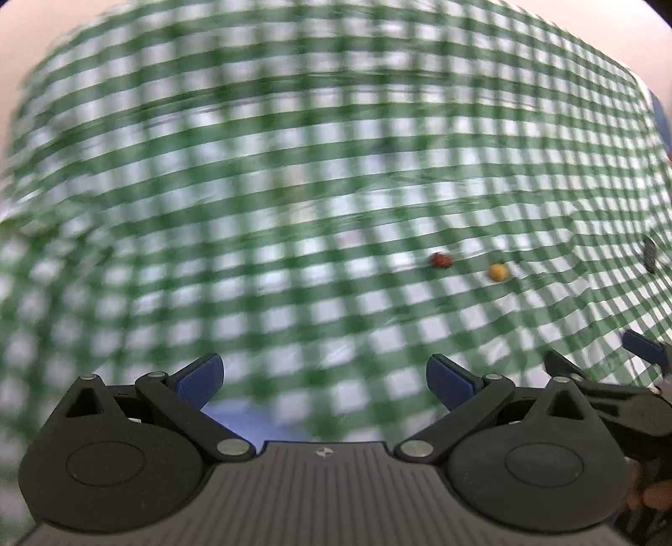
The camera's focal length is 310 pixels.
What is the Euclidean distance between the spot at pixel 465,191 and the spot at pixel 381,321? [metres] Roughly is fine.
0.29 m

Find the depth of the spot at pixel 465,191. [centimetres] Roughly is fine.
49 cm

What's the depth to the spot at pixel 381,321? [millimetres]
370 mm

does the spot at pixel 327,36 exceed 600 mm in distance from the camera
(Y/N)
N

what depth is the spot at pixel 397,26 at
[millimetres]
346 mm

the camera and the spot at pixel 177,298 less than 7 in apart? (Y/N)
N

